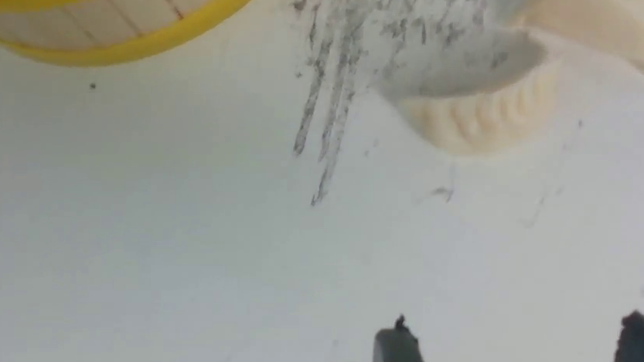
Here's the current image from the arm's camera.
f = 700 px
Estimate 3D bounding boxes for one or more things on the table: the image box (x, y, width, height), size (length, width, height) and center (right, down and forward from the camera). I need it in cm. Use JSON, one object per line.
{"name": "white dumpling", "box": [399, 52, 162, 102], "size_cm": [5.2, 2.4, 2.9], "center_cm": [5.7, -2.3, 26.3]}

